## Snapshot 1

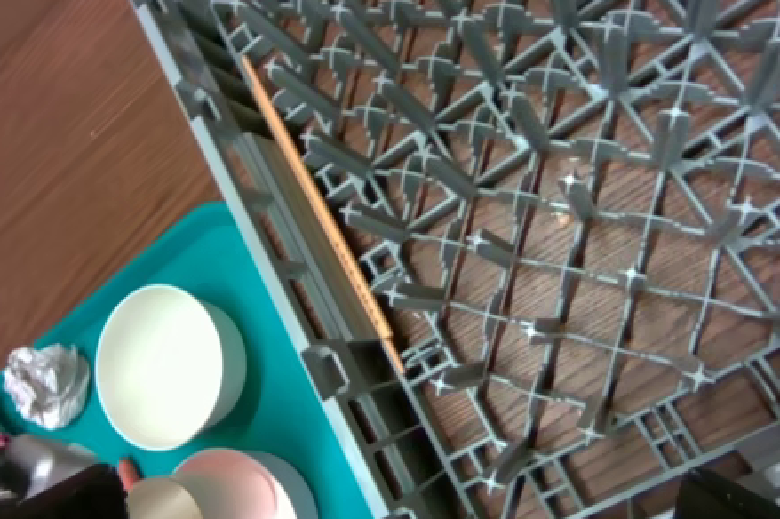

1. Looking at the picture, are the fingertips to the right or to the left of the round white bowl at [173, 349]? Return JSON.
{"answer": "right"}
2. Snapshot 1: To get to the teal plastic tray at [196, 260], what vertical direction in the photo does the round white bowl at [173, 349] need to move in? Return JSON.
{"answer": "up"}
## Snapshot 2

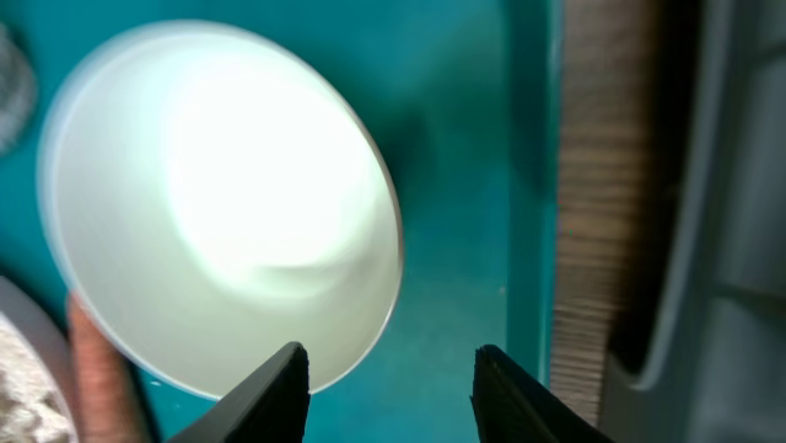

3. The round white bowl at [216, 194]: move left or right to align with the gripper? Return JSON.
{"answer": "right"}
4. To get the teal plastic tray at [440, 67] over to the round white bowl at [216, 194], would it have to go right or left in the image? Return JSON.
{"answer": "left"}
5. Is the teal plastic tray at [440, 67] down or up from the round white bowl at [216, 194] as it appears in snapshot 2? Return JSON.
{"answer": "up"}
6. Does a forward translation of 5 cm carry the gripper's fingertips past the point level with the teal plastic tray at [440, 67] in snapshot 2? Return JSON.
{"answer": false}
